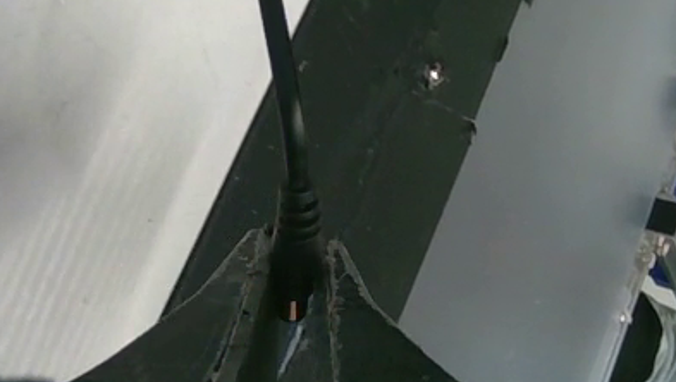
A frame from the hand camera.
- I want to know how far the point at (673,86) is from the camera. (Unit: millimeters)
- 625 mm.
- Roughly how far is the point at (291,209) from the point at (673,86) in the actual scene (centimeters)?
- 58.2 cm.
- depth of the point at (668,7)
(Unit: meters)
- 0.554 m.
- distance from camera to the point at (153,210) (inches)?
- 7.9 in.
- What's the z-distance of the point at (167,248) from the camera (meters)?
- 0.209 m.
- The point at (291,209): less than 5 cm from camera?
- No.
